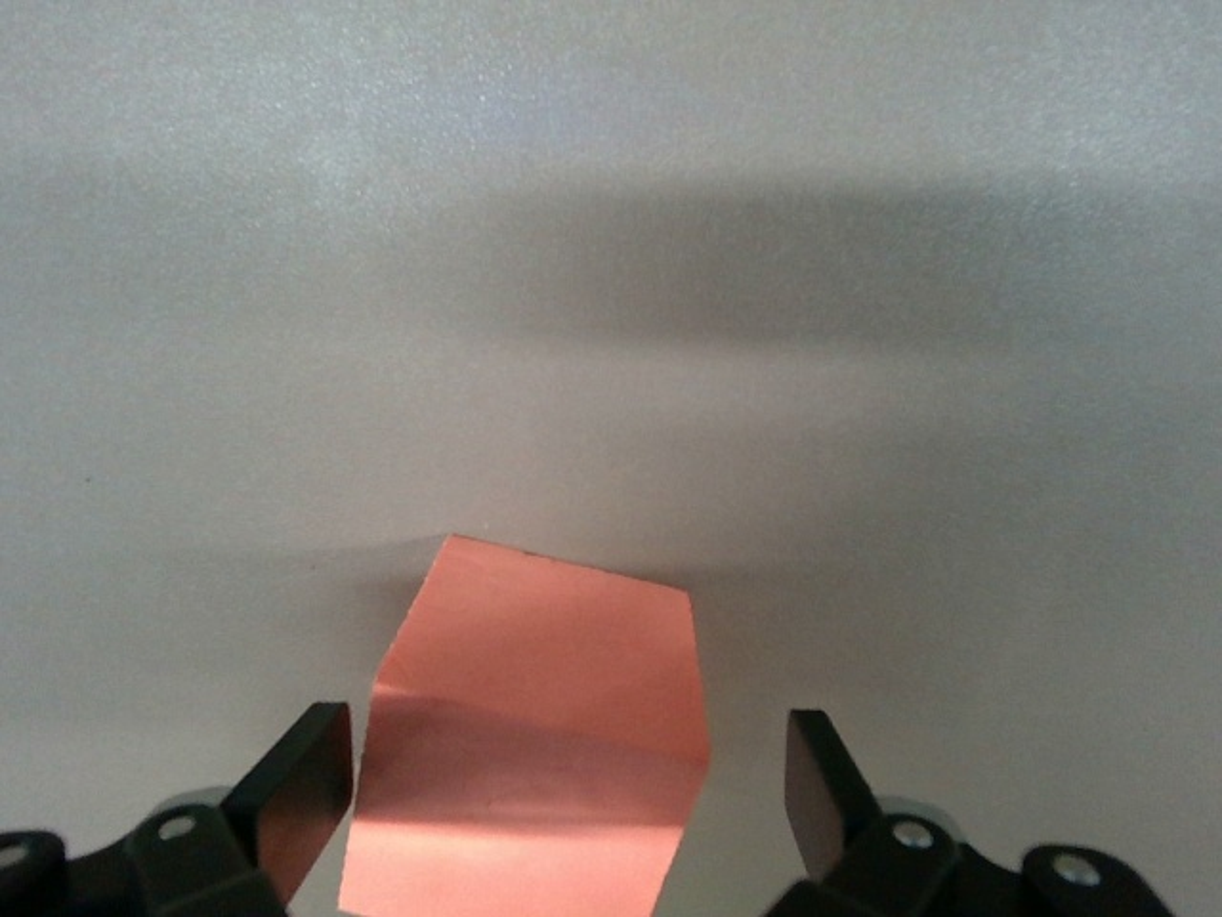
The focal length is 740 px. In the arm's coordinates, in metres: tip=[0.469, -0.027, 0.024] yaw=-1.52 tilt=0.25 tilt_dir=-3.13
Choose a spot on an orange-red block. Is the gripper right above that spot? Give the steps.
Orange-red block: pixel (537, 763)
Where the gripper would land: (570, 746)
Error right in the picture ≈ -0.004 m
Error up in the picture ≈ 0.020 m (as if seen from straight overhead; perspective puts the point's pixel below the landing spot)
Picture right, in the arm's axes = (cos(yaw), sin(yaw)) = (cos(-1.52), sin(-1.52)) = (0.051, -0.999)
Picture up, in the arm's axes = (-sin(yaw), cos(yaw)) = (0.999, 0.051)
Move = error right * picture right + error up * picture up = -0.004 * (0.051, -0.999) + 0.020 * (0.999, 0.051) = (0.020, 0.005) m
Goal = tip + move = (0.469, -0.027) + (0.020, 0.005) = (0.489, -0.022) m
Length of the move = sqrt(0.020^2 + 0.005^2) = 0.021 m
Lined up (within 0.02 m)? 0.021 >= 0.02, so no
